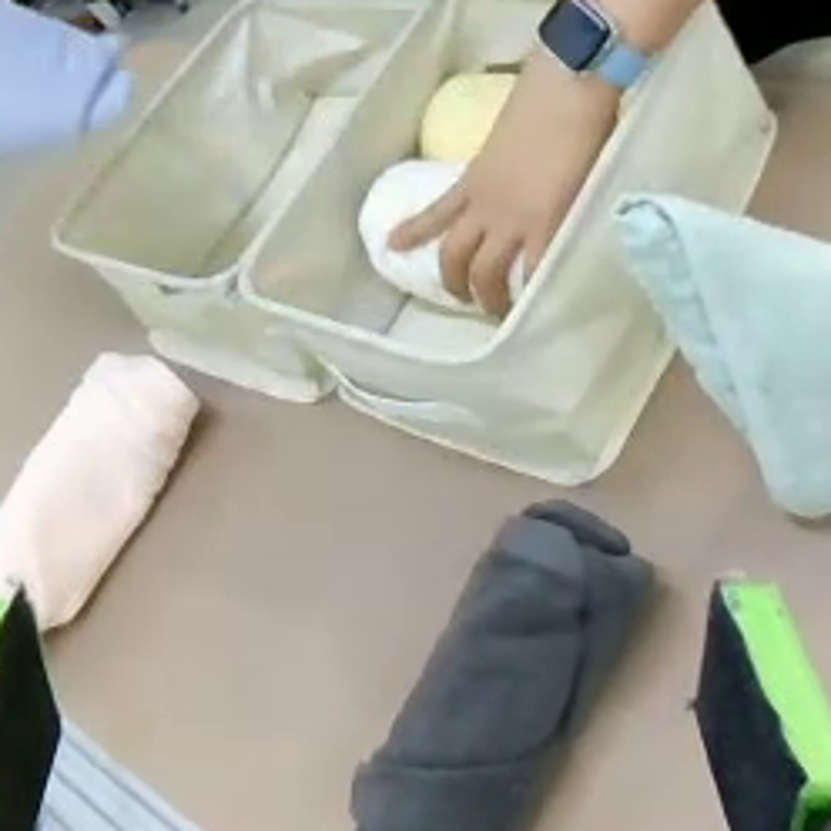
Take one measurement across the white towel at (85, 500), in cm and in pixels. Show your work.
Real size ≈ 9.1 cm
Endpoints: (24, 463), (132, 529)
Apparent size = √((132 - 24)² + (529 - 463)²) = 127 px
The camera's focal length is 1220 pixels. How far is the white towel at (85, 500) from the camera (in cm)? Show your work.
Distance = focal length × real size / apparent size = 1220 × 9.1 / 127 = 87.4 cm
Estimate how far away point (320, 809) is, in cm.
64.2
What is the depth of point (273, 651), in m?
0.727
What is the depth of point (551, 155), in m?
0.636
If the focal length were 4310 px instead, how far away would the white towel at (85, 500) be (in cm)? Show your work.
Distance = focal length × real size / apparent size = 4310 × 9.1 / 127 = 308.8 cm
